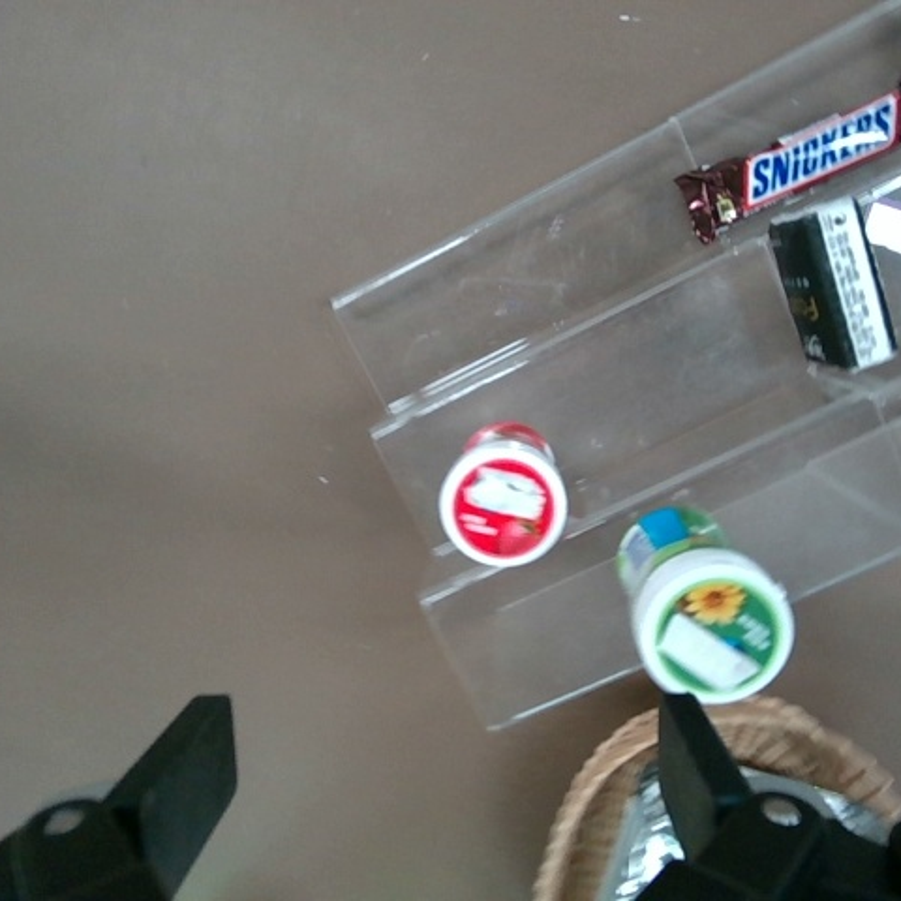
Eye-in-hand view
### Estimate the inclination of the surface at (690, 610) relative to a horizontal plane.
9 degrees

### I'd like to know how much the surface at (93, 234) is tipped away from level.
0 degrees

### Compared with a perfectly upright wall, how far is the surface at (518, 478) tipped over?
83 degrees

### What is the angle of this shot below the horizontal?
78 degrees

